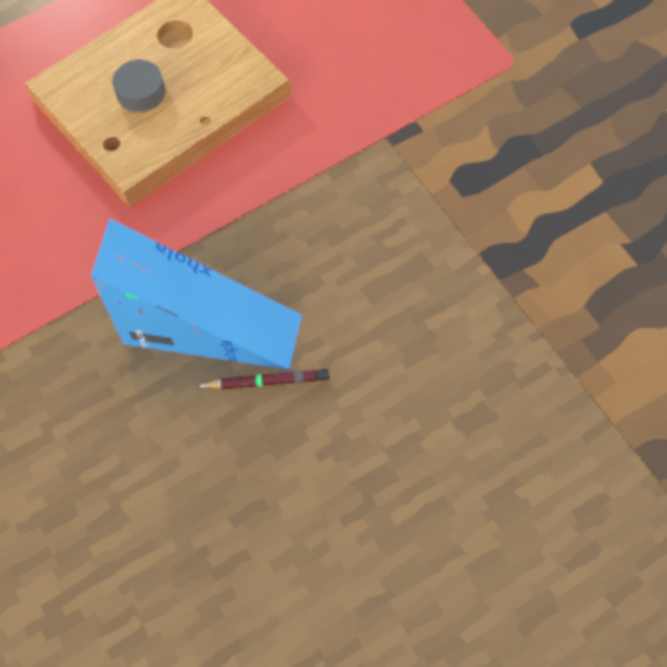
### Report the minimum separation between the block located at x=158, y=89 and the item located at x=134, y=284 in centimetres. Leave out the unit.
8.6

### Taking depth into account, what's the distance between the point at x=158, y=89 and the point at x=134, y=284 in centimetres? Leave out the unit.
23.6

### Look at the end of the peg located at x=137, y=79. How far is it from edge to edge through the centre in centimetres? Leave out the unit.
4.5

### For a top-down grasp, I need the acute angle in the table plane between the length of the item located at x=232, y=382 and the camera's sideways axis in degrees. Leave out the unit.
4

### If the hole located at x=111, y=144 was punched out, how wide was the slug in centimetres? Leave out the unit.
1.6

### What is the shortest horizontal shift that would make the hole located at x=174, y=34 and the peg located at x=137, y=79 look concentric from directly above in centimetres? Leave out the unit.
7.3

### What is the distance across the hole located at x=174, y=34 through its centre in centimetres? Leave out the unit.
3.4

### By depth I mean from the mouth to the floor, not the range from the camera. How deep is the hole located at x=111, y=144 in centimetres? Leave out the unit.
1.8

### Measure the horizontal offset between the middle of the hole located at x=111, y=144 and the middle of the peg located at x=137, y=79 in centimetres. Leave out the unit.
6.1

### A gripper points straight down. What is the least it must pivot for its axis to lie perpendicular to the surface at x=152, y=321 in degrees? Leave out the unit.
90

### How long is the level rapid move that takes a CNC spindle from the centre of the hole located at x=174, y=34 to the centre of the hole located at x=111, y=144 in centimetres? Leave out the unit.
13.4

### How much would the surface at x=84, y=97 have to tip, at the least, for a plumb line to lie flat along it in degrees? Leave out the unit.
90

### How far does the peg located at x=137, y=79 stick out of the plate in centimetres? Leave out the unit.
1.9

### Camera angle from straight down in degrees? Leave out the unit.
27

